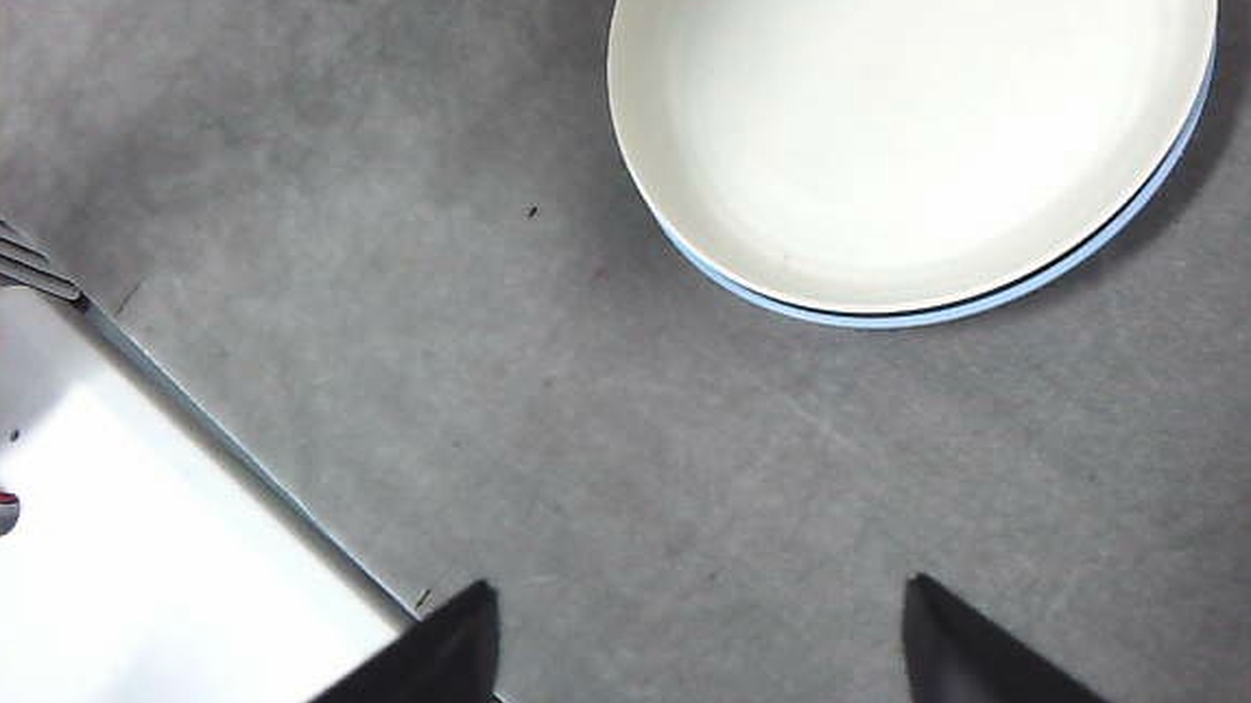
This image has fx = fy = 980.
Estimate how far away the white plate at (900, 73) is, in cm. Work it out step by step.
Physical size ≈ 19.7 cm
Opposite edges: (610, 84), (1204, 84)
Size in the image = 1204 − 610 = 594 px
Depth = focal length × physical size / size in the image = 980 × 19.7 / 594 = 32.5 cm
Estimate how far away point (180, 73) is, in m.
0.490
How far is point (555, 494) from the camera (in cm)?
36.4
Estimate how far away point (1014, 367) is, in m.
0.323
